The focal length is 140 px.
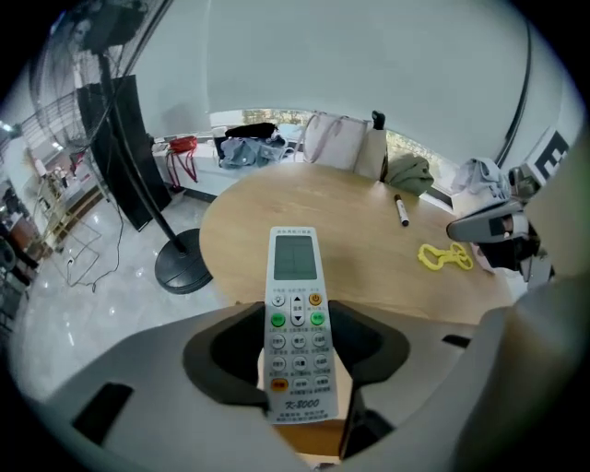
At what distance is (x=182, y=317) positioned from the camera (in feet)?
1.507

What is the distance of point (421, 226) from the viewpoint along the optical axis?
28.5 centimetres

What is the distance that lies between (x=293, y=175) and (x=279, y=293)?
1.194 ft

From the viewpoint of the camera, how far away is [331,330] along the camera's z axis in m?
0.080

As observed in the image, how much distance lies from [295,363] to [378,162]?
569 millimetres

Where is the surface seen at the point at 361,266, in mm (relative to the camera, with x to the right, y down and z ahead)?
(102, 49, 197)

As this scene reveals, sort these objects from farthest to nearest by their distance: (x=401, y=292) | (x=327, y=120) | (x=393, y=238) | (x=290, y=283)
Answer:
(x=327, y=120)
(x=393, y=238)
(x=401, y=292)
(x=290, y=283)

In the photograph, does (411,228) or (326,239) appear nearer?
(326,239)

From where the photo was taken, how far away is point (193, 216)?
901mm

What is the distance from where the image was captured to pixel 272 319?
8.3 centimetres

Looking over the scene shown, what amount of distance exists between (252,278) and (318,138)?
55.1 cm

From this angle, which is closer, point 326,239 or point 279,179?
point 326,239

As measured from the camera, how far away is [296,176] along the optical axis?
386 millimetres

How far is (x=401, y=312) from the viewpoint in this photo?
150 mm

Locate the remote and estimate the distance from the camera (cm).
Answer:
(296, 277), 10.0 cm

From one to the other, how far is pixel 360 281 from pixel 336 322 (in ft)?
0.405

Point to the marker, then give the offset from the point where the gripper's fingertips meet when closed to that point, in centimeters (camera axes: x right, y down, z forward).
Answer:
(401,211), offset (25.7, -11.1, 18.5)

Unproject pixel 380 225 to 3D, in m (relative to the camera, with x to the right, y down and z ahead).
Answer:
(0.181, -0.020, 0.268)

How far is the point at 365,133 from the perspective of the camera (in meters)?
0.360
